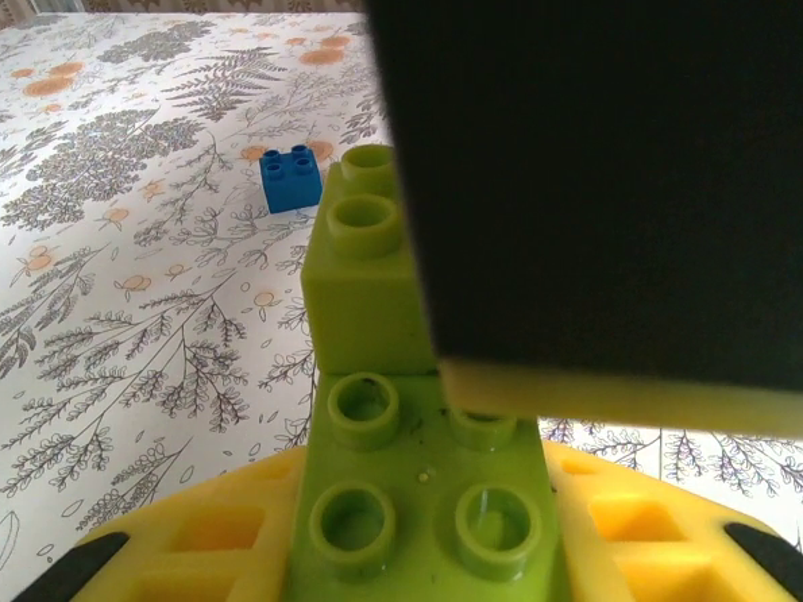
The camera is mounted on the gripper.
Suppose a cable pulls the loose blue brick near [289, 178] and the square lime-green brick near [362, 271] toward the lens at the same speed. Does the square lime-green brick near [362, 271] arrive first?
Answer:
yes
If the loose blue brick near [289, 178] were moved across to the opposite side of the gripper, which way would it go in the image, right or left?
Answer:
right
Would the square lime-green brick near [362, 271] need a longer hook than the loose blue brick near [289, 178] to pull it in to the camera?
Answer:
no
